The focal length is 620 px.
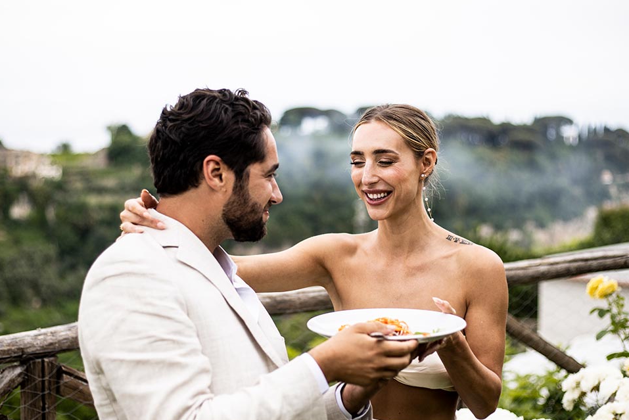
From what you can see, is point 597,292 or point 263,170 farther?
point 597,292

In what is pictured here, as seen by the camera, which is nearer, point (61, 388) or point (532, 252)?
point (61, 388)

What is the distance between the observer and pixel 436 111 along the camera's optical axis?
67.3 m

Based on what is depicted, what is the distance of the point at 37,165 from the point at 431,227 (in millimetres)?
63928

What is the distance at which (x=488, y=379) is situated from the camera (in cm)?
202

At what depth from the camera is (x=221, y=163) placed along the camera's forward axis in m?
1.52

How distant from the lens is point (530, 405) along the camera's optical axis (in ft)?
13.5

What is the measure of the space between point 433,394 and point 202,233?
1.26 metres

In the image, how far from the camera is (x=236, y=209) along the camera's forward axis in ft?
5.11

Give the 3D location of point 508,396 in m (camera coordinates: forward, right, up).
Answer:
(4.32, 1.37, -1.31)

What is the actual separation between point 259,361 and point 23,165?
209 ft

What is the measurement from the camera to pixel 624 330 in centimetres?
376

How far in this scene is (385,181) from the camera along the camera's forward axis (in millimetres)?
2339

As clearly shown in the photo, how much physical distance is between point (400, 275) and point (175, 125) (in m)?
1.27

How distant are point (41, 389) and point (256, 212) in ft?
5.31

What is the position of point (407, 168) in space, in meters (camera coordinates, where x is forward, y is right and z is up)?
(2.34, 0.35, 0.16)

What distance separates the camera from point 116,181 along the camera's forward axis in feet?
196

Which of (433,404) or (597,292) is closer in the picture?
(433,404)

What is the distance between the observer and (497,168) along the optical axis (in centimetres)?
6902

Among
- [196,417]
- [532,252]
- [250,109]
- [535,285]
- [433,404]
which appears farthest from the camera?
[532,252]

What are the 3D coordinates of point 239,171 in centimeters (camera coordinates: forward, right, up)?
(154, -19, 9)

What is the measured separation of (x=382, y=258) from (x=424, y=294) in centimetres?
27

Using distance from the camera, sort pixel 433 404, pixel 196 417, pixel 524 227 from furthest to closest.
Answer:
1. pixel 524 227
2. pixel 433 404
3. pixel 196 417
